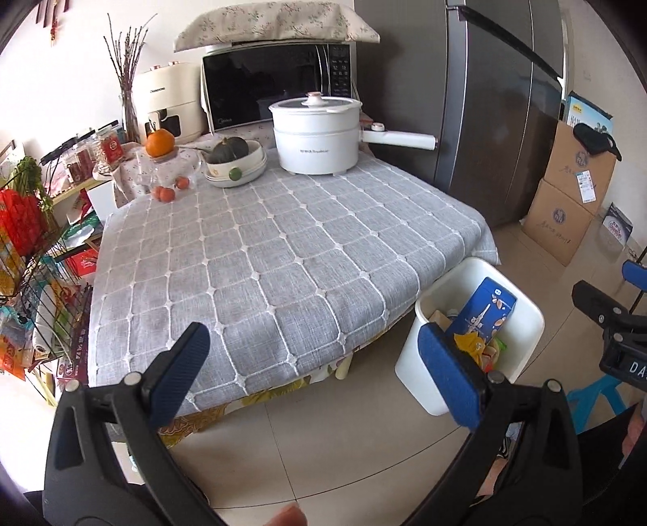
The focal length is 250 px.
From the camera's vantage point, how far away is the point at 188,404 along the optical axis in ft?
0.781

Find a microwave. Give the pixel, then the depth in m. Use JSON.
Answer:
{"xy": [278, 85], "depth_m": 0.606}

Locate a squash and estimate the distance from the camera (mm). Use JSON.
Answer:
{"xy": [230, 149], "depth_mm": 556}

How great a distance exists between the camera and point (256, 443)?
0.416 m

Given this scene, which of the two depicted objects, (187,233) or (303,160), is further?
(303,160)

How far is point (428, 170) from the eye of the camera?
27.50 inches

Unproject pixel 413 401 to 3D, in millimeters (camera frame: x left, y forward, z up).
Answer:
(-231, 468, -340)

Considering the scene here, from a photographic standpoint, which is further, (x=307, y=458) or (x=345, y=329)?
(x=307, y=458)

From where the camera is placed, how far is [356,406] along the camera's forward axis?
0.478 metres

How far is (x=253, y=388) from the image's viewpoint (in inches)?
10.67

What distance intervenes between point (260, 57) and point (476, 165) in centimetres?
71.5

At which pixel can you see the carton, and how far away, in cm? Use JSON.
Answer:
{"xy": [485, 314], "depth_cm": 39.0}

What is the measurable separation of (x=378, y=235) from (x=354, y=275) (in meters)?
0.105

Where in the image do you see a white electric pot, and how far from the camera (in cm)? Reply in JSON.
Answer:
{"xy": [319, 137], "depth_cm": 51.9}

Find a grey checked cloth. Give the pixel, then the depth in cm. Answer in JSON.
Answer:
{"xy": [263, 251], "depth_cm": 40.4}

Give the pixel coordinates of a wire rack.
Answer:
(24, 258)

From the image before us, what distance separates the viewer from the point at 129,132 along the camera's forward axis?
2.194 feet

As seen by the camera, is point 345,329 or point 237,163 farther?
point 237,163

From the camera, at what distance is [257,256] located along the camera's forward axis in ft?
1.294

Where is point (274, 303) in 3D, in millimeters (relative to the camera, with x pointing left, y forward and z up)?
(51, 320, -64)

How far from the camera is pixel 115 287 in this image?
13.20 inches

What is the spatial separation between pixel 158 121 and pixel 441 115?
831 millimetres

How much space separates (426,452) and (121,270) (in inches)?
28.69
